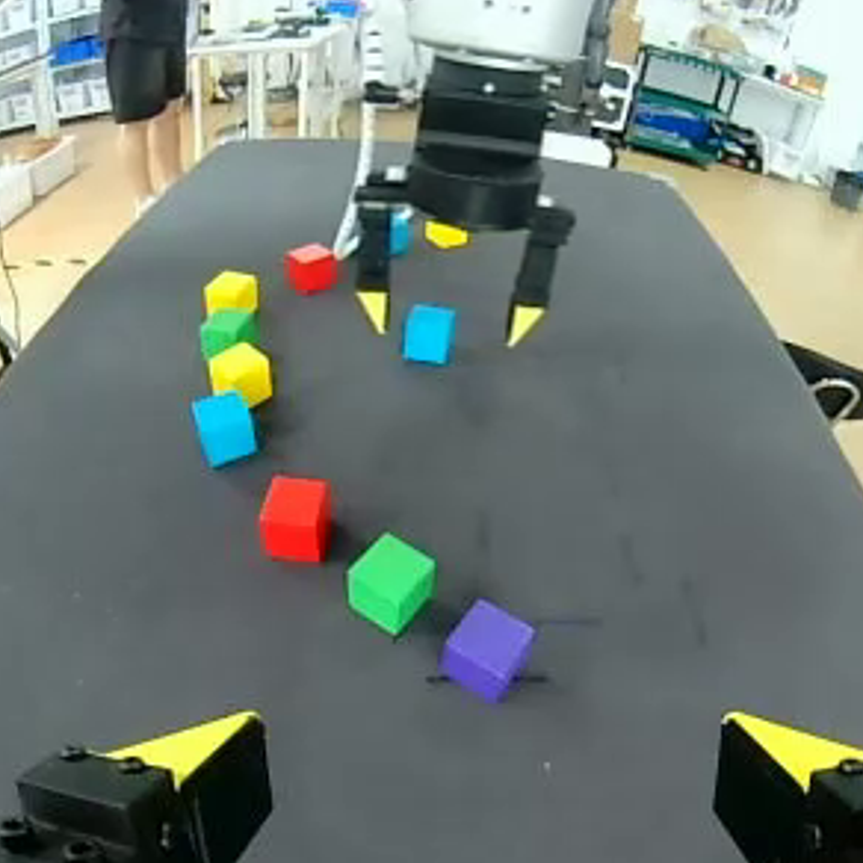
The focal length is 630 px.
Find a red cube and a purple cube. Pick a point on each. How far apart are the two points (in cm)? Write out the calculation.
Red cube: pixel (297, 518), depth ≈ 29.3 cm
Purple cube: pixel (486, 651), depth ≈ 26.3 cm
Gap in the image plane ≈ 11.0 cm
Depth gap = 29.3 − 26.3 = 3.0 cm
Total distance = √(gap in the image plane² + depth gap²) = √(11.0² + 3.0²) = 11.4 cm
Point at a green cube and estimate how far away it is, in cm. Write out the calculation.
Position in the image: (388, 583)
Opposite edges: (366, 615), (416, 549)
Size in pixels = √((416 − 366)² + (615 − 549)²) = 83 px
Real size ≈ 3.9 cm
Distance from the camera = focal length × real size ÷ size in pixels = 630 × 3.9 ÷ 83 = 29.6 cm
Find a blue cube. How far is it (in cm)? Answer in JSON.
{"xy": [427, 326], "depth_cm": 42.2}
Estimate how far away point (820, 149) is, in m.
3.720
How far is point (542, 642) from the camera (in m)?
0.302
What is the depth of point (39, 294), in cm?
173.9
